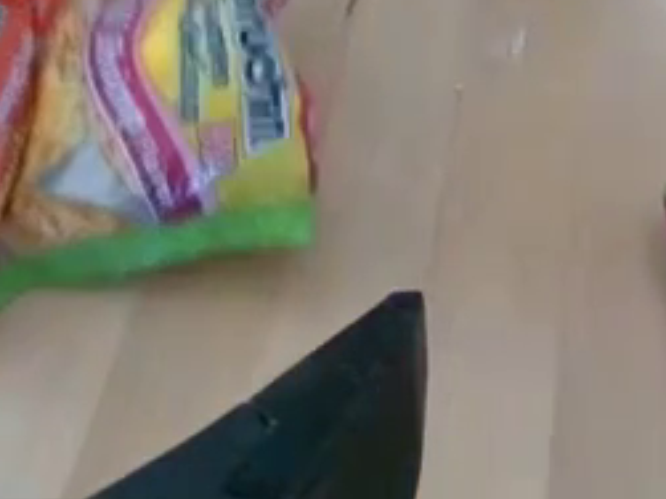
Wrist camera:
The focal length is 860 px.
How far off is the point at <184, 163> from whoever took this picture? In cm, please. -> 28 centimetres.
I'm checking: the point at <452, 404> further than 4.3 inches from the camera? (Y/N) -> Y.
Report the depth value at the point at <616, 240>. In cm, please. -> 29 centimetres.
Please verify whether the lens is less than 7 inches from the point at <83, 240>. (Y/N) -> N.
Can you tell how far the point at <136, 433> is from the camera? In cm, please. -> 28 centimetres.
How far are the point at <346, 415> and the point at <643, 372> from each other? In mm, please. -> 214 millimetres.
